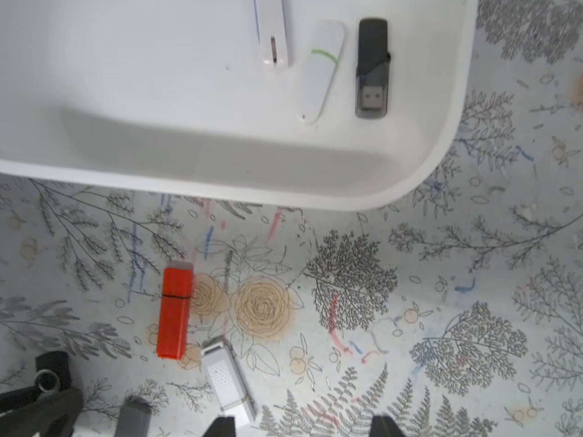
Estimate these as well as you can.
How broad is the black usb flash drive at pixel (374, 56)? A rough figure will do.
2 cm
